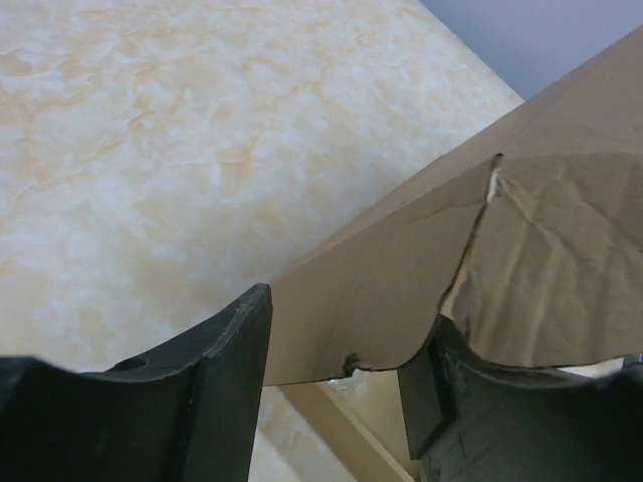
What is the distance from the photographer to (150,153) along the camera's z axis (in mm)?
332

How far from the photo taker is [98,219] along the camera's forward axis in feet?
0.948

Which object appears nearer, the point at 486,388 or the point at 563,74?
the point at 486,388

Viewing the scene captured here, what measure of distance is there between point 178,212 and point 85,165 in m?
0.078

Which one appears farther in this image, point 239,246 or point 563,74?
point 563,74

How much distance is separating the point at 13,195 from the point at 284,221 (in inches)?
7.90

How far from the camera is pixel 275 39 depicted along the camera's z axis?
18.73 inches

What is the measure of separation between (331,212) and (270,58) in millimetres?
211

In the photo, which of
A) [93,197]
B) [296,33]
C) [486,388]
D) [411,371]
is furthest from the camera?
[296,33]

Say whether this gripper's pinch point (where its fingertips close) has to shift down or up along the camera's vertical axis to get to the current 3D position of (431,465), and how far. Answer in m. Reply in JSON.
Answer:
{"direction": "down", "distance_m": 0.031}

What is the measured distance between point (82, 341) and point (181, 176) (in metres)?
0.151

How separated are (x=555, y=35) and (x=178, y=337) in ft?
2.599

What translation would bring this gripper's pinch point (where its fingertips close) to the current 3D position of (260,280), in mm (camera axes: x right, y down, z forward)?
(-54, 13, 170)

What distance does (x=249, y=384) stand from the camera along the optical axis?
10.7 centimetres

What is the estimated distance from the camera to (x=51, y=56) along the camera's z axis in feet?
1.105

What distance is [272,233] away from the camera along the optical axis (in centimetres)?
34.5

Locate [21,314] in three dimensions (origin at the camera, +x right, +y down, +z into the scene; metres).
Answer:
(-0.190, 0.046, 0.242)

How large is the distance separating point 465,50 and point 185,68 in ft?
1.663

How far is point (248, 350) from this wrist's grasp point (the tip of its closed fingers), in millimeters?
50

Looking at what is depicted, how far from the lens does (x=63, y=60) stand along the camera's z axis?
0.340 m

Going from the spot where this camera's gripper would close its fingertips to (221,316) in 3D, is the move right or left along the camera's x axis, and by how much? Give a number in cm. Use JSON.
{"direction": "left", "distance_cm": 3.0}

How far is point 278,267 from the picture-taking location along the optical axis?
332 mm

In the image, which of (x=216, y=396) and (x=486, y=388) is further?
(x=216, y=396)

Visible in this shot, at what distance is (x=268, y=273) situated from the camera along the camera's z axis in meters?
0.325

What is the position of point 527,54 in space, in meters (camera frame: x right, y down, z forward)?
(0.358, -0.332, 0.690)

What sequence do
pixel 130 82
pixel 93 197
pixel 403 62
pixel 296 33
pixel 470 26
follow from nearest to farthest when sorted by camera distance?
1. pixel 93 197
2. pixel 130 82
3. pixel 296 33
4. pixel 403 62
5. pixel 470 26

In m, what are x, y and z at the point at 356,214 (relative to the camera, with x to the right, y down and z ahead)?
(0.030, -0.027, 0.395)
